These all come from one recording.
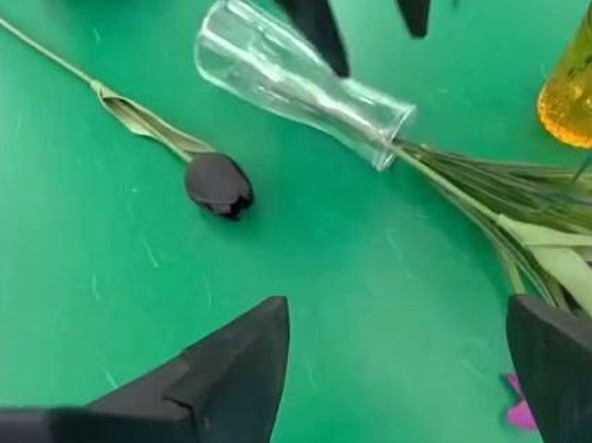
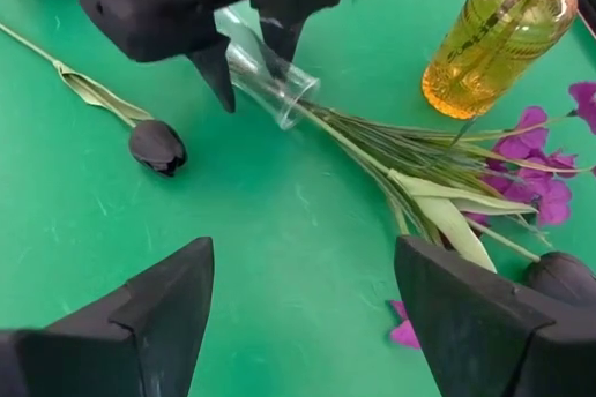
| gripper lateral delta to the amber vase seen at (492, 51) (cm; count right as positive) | +14.5 |
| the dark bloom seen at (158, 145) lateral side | left |
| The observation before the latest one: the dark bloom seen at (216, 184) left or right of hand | left |
